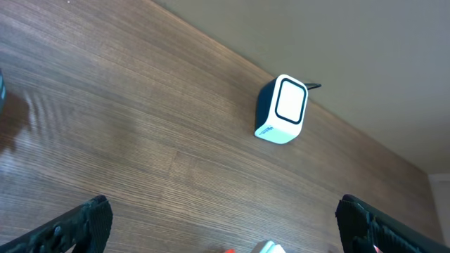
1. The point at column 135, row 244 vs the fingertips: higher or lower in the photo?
In the photo, the point at column 135, row 244 appears lower than the fingertips.
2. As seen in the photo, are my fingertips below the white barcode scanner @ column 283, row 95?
Yes.
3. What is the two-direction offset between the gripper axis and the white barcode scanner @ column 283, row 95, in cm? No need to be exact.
It's 12cm right and 7cm down in the gripper's frame.
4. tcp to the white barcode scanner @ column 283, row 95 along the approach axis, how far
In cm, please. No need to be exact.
The white barcode scanner @ column 283, row 95: 37cm.
